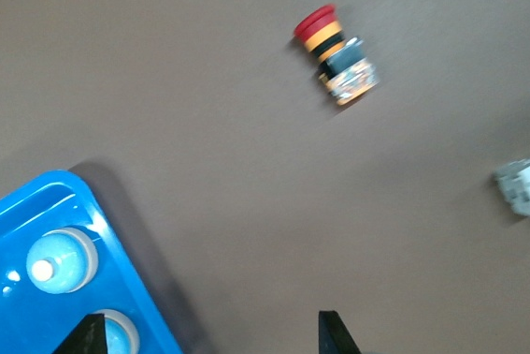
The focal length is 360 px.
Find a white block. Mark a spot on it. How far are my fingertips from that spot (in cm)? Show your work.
Where the fingertips would meet: at (211, 318), depth: about 16.4 cm
White block: at (519, 186), depth: about 28.6 cm
Ahead = object depth - fingertip depth = 28.6 - 16.4 = 12.2 cm
Right of the fingertips: about 23.8 cm
Down from the fingertips: about -6.0 cm
Total distance = sqrt(ahead^2 + right^2 + down^2) = sqrt(12.2^2 + 23.8^2 + (-6.0)^2) = 27.4 cm
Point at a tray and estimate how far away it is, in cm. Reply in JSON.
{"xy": [150, 307], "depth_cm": 33.1}
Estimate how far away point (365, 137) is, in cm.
32.4
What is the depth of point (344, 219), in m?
0.333
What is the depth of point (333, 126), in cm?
32.7
